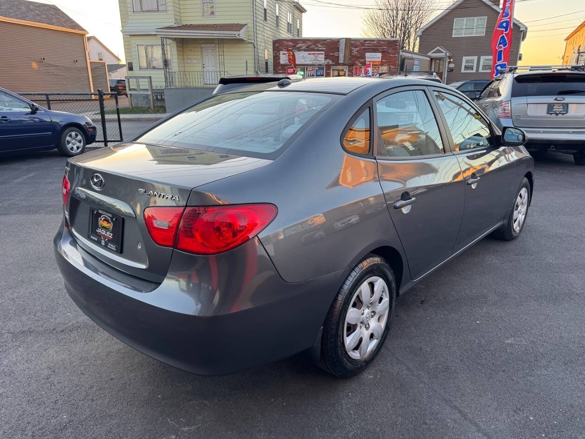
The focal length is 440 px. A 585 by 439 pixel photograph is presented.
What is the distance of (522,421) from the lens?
224 centimetres

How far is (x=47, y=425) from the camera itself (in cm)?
220

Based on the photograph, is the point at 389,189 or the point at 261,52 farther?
the point at 261,52

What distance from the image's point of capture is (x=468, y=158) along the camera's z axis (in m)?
3.39

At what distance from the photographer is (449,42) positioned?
36.3 meters

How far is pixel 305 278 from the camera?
2057 mm

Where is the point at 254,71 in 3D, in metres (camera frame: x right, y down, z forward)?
(-2.16, -8.48, 24.94)

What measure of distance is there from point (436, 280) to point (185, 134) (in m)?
2.52

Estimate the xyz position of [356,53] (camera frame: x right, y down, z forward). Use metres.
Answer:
(3.66, -9.41, 24.71)

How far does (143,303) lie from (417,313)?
7.06 ft

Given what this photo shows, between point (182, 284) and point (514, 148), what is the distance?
3.75 m

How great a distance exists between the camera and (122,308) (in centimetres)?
208

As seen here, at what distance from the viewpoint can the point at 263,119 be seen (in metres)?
2.72

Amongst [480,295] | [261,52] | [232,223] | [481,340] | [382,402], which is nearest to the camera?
[232,223]

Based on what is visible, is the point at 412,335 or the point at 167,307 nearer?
the point at 167,307

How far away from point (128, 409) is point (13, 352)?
1.02 meters

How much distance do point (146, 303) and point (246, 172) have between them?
751 mm

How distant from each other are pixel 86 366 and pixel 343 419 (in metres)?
1.58

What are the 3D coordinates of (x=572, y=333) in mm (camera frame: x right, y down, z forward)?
(1957, 797, 3047)

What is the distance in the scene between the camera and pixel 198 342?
1.89m

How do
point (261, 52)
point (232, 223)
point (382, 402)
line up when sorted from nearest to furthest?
point (232, 223) < point (382, 402) < point (261, 52)

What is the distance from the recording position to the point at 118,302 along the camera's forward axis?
210 cm

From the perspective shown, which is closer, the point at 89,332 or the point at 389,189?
the point at 389,189
